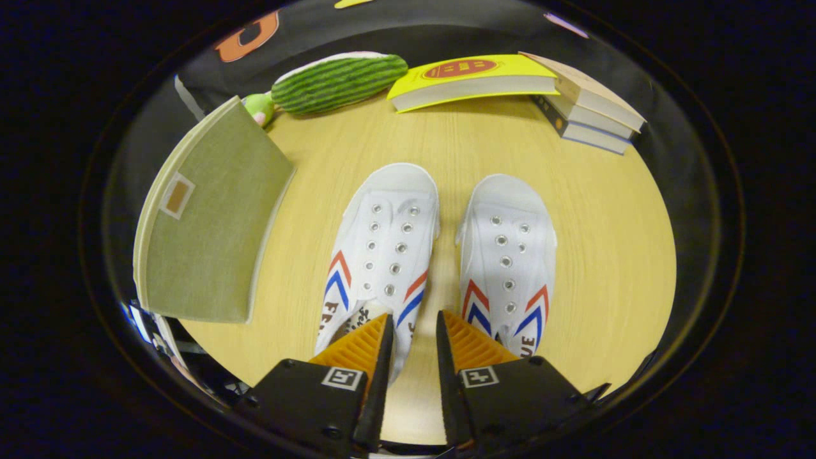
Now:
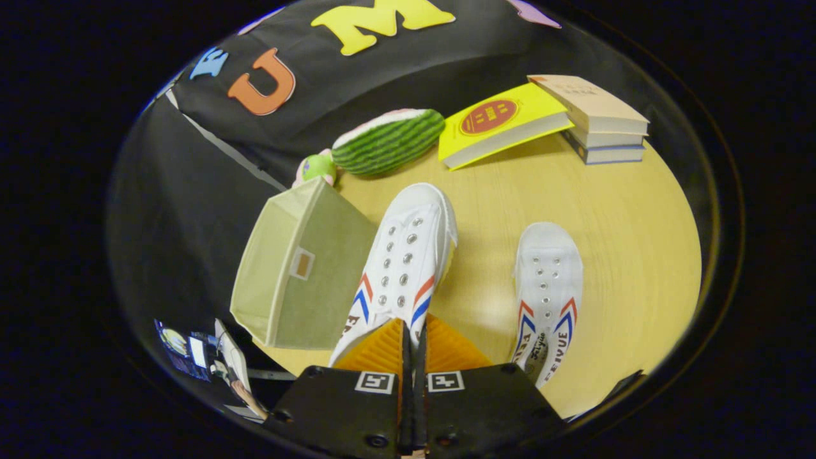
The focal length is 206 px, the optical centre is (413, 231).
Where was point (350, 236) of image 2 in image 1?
[249, 170]
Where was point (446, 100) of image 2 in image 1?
[420, 56]
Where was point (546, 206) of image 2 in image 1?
[508, 165]
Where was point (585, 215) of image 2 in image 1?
[558, 185]
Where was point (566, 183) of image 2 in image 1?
[536, 148]
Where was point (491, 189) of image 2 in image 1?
[439, 135]
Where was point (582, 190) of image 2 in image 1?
[555, 160]
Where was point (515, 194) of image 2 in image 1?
[470, 144]
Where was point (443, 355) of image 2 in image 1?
on the gripper
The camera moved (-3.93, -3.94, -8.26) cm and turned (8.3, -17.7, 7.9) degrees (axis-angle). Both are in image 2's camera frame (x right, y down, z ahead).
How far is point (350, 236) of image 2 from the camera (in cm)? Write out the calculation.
Same point in image 1: (249, 170)
Lens distortion: too large to triangulate
Depth ≈ 32.1 cm
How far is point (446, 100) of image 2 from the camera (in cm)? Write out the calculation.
Same point in image 1: (420, 56)
Lens distortion: too large to triangulate
Depth ≈ 51.5 cm
